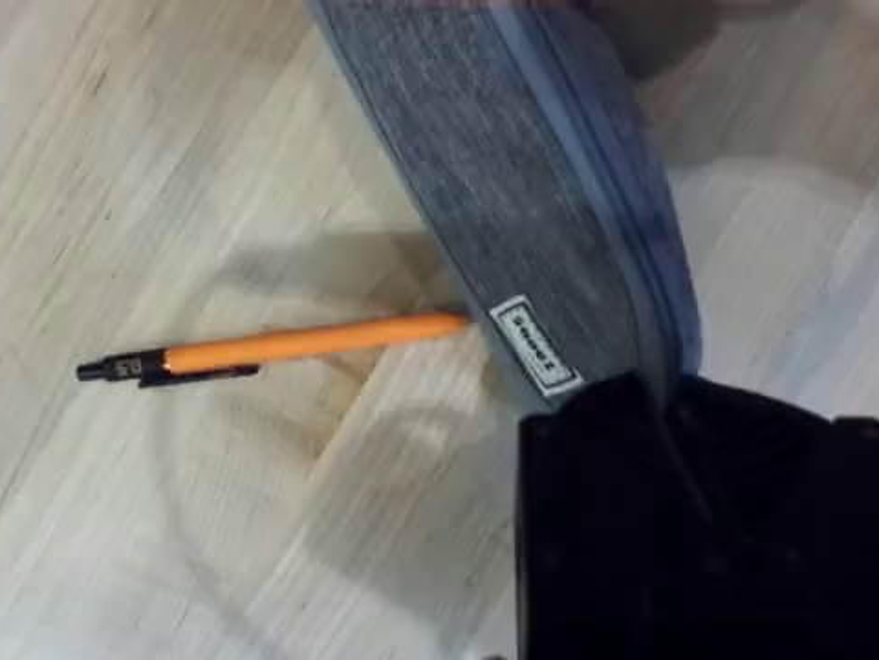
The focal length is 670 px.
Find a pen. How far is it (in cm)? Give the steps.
Position in the image: (227, 358)
Endpoints: (79, 379), (464, 325)
Span in the image = √((464 − 79)² + (379 − 325)²) = 389 px
Physical span ≈ 14.6 cm
Distance = focal length × physical span / span in the image = 670 × 14.6 / 389 = 25.1 cm
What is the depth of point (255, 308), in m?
0.261
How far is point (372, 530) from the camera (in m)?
0.267
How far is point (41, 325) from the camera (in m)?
0.255
